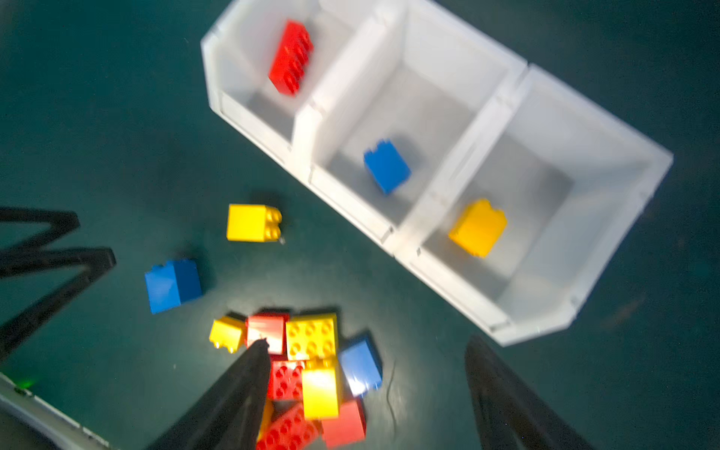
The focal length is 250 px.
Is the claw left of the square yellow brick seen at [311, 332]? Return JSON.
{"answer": false}

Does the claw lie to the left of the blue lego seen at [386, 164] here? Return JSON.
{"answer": true}

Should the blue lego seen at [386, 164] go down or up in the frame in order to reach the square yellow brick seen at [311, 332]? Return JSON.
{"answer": "down"}

